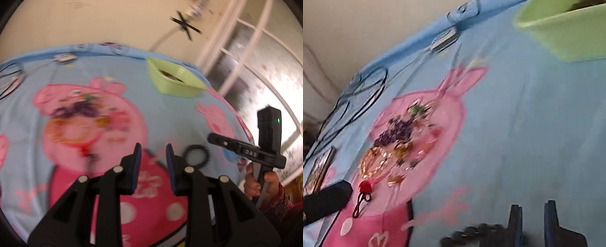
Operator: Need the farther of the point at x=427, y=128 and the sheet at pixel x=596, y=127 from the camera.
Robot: point at x=427, y=128
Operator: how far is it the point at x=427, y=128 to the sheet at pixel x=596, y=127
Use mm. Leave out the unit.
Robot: 185
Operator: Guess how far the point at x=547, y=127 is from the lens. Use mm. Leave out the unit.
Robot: 183
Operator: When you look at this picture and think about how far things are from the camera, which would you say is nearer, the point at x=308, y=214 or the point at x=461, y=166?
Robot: point at x=308, y=214
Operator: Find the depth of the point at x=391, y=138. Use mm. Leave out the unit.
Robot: 344
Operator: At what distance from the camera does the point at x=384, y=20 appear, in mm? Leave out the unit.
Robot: 642
